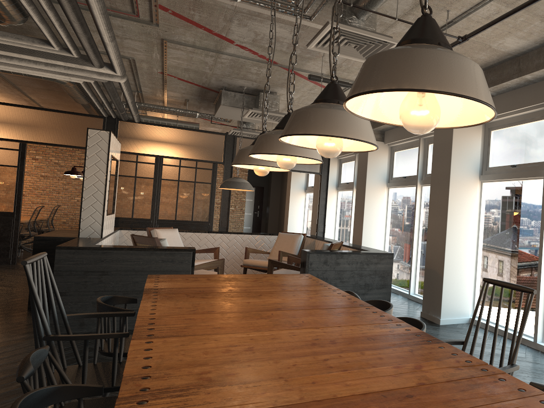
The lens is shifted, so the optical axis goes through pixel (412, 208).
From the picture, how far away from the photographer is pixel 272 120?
7.09 metres

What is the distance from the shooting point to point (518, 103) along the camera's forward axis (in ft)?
16.7

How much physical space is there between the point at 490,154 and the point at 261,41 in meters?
3.04

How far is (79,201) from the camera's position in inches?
450

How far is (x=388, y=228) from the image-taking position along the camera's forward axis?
821 cm

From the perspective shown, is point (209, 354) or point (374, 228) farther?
point (374, 228)

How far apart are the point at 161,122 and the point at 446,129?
6.28 m

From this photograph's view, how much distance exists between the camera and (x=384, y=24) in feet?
13.6

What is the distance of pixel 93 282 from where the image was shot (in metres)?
4.27

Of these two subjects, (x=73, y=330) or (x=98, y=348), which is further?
(x=73, y=330)

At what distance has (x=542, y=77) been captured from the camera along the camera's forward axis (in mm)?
4658

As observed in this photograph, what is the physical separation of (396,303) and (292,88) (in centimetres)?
357

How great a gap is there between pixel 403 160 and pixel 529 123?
10.3 feet

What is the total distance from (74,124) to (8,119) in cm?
86

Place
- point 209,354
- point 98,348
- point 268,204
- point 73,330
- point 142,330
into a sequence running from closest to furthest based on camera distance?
point 209,354, point 142,330, point 98,348, point 73,330, point 268,204

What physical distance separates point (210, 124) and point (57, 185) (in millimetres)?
4845

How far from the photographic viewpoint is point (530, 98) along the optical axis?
491 centimetres

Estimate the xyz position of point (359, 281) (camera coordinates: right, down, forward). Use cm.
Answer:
(-66, 93, 562)

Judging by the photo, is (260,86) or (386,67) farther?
(260,86)

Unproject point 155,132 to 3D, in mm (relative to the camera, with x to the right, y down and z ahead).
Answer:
(-4731, -1407, 8136)

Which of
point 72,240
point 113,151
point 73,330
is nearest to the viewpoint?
point 73,330

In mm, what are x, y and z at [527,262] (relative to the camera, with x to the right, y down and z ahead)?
(1310, 616, 5022)

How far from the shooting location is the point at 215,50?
16.8ft
